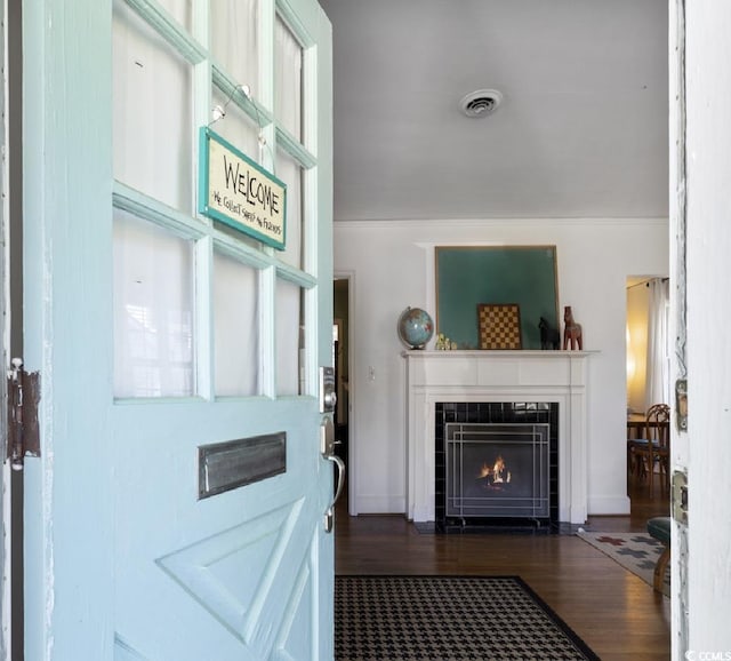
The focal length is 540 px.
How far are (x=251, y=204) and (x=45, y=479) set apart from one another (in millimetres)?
627

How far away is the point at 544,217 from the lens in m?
4.50

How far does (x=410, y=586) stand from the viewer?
119 inches

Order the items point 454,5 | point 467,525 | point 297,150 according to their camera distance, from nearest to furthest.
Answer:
point 297,150, point 454,5, point 467,525

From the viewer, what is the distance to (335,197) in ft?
13.5

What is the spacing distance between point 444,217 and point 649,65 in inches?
78.4

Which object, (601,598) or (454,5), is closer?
(454,5)

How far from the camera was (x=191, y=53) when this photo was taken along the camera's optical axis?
0.93m

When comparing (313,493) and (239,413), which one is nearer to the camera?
(239,413)

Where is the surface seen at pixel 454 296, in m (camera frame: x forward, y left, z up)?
(4.50, -0.74, 0.28)

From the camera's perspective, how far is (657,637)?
2426 mm

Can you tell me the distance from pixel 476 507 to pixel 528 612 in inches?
63.2

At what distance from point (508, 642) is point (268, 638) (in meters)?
1.69

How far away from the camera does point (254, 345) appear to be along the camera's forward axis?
1152mm

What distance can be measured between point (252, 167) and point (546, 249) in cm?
385

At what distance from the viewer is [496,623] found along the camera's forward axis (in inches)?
101

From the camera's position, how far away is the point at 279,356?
49.6 inches

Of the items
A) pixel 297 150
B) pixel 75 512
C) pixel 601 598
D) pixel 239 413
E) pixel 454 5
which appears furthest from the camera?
pixel 601 598

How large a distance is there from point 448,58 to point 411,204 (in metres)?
1.64

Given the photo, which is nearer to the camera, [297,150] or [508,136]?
[297,150]

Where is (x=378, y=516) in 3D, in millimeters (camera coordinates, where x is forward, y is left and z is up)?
(4461, -108, -1528)

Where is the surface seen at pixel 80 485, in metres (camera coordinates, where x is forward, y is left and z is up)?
(0.69, 0.37, -0.20)

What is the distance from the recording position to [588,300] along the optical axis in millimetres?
4512
